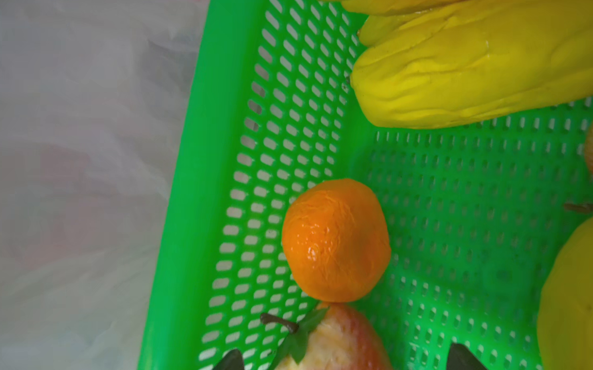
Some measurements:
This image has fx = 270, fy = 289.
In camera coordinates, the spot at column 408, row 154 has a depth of 16 cm.
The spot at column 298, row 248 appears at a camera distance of 12 cm.
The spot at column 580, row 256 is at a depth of 9 cm.
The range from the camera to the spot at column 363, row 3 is 12 cm.
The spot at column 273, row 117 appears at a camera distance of 13 cm.
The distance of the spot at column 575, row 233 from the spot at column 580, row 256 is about 2 cm.
